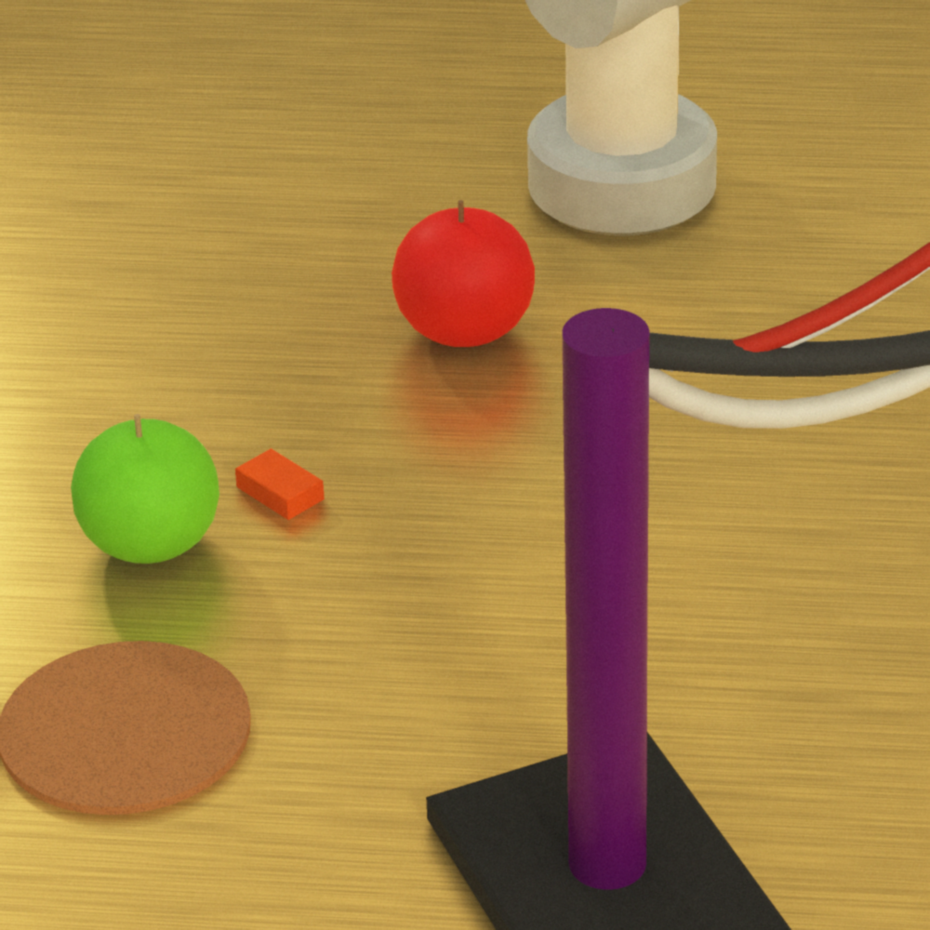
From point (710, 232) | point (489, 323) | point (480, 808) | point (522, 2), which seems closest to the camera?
point (480, 808)

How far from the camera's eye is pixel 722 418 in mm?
1064

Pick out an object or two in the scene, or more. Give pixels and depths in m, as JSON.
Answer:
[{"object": "block", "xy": [279, 484], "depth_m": 1.364}]

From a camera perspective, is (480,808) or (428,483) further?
(428,483)

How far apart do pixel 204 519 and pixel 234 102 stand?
0.383 m

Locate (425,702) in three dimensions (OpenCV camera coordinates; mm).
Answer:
(-15, 93, 1264)

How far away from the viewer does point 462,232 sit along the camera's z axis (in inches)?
56.30

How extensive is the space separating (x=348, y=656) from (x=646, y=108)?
0.354m

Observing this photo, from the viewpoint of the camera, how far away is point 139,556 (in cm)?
131.9

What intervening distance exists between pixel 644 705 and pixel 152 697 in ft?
0.779

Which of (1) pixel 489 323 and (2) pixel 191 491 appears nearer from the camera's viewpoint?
(2) pixel 191 491

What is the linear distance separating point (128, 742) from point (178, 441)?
0.455 ft

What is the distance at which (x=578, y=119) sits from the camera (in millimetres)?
1524

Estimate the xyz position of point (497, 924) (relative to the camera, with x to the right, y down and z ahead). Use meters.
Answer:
(0.011, 0.164, 1.156)

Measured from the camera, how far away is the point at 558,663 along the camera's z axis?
128.1 centimetres

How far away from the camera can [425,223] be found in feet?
4.730

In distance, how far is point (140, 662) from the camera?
1.282 meters

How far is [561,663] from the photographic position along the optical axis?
128.1cm
